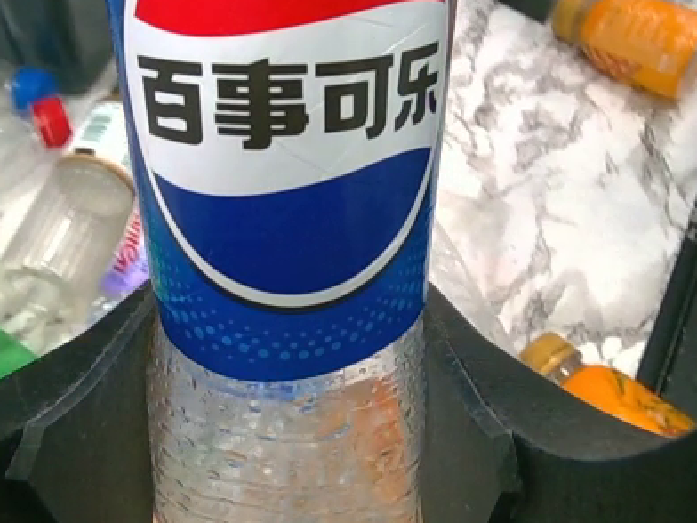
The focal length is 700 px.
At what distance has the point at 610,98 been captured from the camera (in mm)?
535

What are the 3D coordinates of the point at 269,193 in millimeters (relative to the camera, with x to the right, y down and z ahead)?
(-10, -9, 87)

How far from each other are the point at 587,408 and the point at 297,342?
0.130ft

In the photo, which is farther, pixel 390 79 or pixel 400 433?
pixel 400 433

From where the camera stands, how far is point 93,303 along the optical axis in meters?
0.380

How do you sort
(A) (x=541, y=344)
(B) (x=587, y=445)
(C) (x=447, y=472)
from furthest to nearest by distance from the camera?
(A) (x=541, y=344)
(C) (x=447, y=472)
(B) (x=587, y=445)

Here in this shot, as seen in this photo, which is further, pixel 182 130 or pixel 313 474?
pixel 313 474

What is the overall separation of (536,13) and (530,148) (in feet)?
0.516

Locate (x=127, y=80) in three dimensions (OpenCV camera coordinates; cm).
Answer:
(-2.9, -2.4, 8.8)

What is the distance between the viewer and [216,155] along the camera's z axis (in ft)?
0.279

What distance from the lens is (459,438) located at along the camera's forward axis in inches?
3.29

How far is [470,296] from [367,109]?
0.346m

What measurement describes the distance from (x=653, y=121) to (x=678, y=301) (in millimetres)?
162

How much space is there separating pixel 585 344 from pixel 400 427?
0.319 metres

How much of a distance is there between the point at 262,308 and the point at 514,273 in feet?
1.168

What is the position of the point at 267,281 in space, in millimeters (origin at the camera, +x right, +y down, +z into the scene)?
(-11, 3, 95)

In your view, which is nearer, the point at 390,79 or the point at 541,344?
the point at 390,79

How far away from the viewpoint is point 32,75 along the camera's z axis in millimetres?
438

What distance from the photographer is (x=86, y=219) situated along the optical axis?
0.382m

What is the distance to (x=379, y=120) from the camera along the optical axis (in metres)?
0.087

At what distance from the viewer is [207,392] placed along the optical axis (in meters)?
0.110

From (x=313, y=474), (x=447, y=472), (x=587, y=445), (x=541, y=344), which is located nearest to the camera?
(x=587, y=445)

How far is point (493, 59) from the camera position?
55.2 centimetres
